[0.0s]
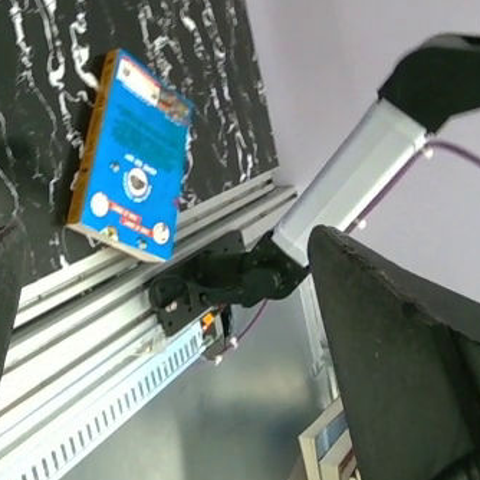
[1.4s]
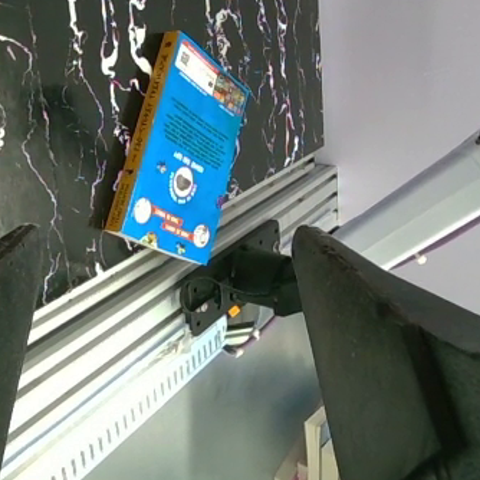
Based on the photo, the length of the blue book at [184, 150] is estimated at 19.9 cm.
